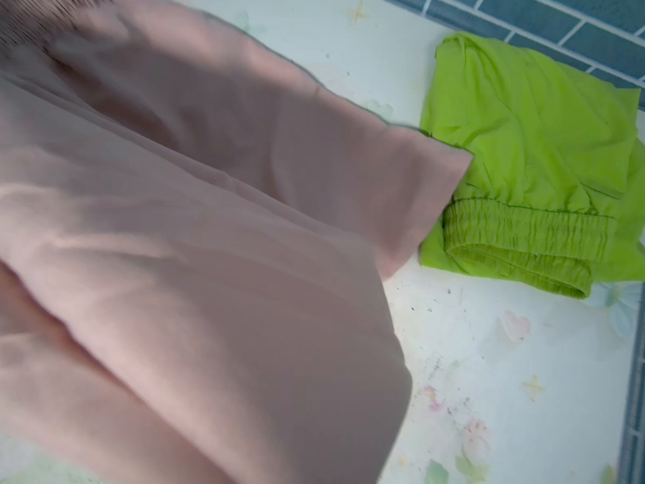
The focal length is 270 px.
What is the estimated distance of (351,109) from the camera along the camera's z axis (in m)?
0.340

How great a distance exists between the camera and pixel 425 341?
1.023 feet

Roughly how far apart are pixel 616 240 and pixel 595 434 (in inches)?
8.63

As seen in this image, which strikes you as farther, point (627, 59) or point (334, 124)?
point (627, 59)

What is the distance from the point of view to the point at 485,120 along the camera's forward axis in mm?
318

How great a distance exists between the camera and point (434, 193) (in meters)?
0.310

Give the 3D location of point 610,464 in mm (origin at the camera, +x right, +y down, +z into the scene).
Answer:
(338, 243, 306)

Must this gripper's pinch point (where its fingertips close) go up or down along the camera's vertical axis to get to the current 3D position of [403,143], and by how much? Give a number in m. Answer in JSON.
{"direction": "up", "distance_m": 0.162}

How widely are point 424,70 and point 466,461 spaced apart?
454 millimetres

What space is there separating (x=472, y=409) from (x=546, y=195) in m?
0.245

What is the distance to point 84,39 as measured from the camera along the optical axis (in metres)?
0.301

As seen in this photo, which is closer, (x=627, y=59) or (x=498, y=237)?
(x=498, y=237)

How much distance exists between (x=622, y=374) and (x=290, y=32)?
1.915 feet

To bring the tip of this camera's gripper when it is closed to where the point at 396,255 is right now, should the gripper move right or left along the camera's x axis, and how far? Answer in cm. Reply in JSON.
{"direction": "right", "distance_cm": 8.5}

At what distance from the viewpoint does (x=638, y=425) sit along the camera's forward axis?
1.022 feet

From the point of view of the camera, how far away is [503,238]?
0.302 metres

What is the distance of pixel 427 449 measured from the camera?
0.291m

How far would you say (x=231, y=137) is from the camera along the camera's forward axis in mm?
317

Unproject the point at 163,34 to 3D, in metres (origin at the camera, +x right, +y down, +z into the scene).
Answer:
(-0.179, -0.218, 0.314)

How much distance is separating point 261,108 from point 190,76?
3.34 inches

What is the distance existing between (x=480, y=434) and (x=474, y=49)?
419 mm

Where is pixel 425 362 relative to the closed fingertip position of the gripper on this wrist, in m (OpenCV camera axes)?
(0.118, 0.076, 0.215)

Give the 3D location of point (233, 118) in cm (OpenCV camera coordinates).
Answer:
(-10.2, -13.3, 32.0)

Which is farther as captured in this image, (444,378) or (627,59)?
(627,59)

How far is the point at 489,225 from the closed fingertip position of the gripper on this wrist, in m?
0.278
